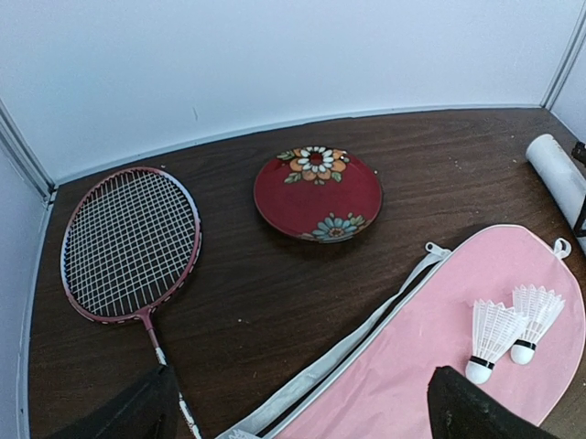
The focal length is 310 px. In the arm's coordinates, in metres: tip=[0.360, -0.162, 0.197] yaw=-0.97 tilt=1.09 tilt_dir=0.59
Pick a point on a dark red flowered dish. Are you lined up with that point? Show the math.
Dark red flowered dish: pixel (318, 194)
Where the gripper would land if lowered straight down: (302, 416)
Gap right in the image ≈ 0.019 m
Gap up in the image ≈ 0.254 m
Image right, in the arm's axes = (cos(yaw), sin(yaw)) = (cos(-0.97), sin(-0.97)) = (0.565, -0.825)
Image up, in the arm's axes = (-sin(yaw), cos(yaw)) = (0.825, 0.565)
Move = gap right * image right + gap up * image up = 0.019 * (0.565, -0.825) + 0.254 * (0.825, 0.565) = (0.220, 0.128) m
Goal = tip + move = (0.360, -0.162) + (0.220, 0.128) = (0.580, -0.034) m
Length of the move = sqrt(0.220^2 + 0.128^2) = 0.255 m
Lined up (within 0.02 m)? 0.255 >= 0.02, so no
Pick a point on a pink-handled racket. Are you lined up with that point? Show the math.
Pink-handled racket: pixel (133, 232)
Where the gripper would land if lowered straight down: (302, 416)
Gap right in the image ≈ -0.211 m
Gap up in the image ≈ 0.193 m
Image right, in the arm's axes = (cos(yaw), sin(yaw)) = (cos(-0.97), sin(-0.97)) = (0.565, -0.825)
Image up, in the arm's axes = (-sin(yaw), cos(yaw)) = (0.825, 0.565)
Move = gap right * image right + gap up * image up = -0.211 * (0.565, -0.825) + 0.193 * (0.825, 0.565) = (0.040, 0.283) m
Goal = tip + move = (0.360, -0.162) + (0.040, 0.283) = (0.400, 0.121) m
Length of the move = sqrt(0.040^2 + 0.283^2) = 0.286 m
Lined up (within 0.02 m)? 0.286 >= 0.02, so no
